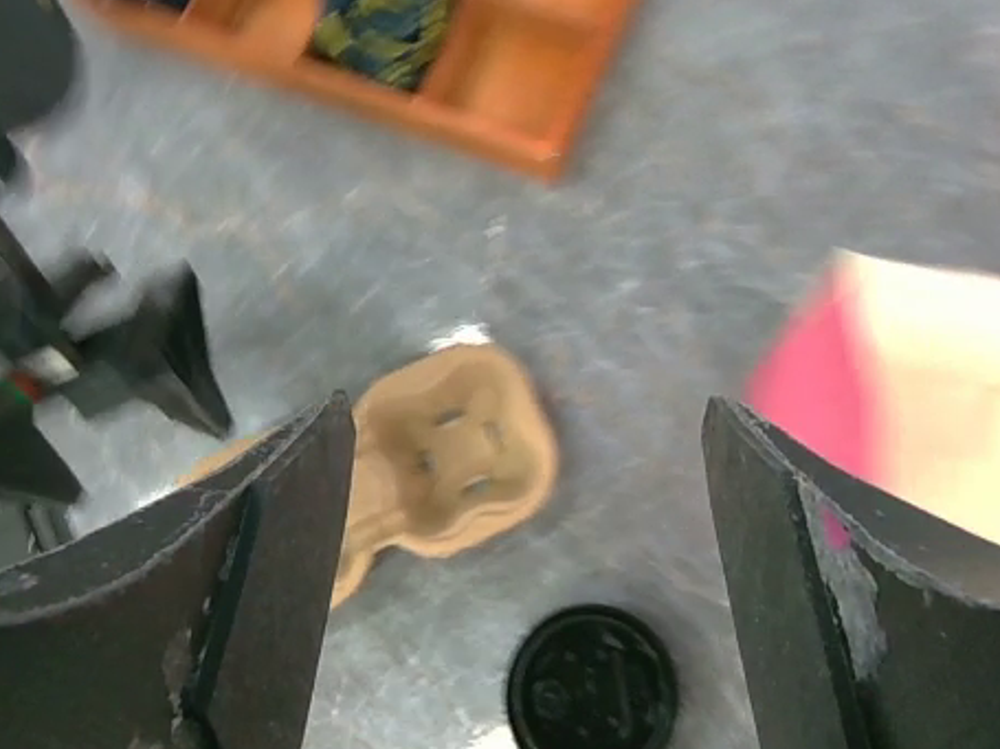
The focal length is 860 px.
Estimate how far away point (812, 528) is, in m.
0.093
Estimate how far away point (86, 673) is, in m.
0.062
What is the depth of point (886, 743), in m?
0.075
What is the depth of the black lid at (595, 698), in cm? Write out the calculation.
Real size ≈ 8.7 cm
Opposite edges: (508, 677), (673, 718)
Apparent size = sqrt((673 - 508)^2 + (718 - 677)^2) = 170 px
Distance = focal length * real size / apparent size = 860 * 8.7 / 170 = 44.0 cm
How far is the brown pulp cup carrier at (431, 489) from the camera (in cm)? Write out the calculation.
Real size ≈ 10.4 cm
Opposite edges: (384, 379), (458, 553)
Apparent size = sqrt((458 - 384)^2 + (553 - 379)^2) = 189 px
Distance = focal length * real size / apparent size = 860 * 10.4 / 189 = 47.3 cm
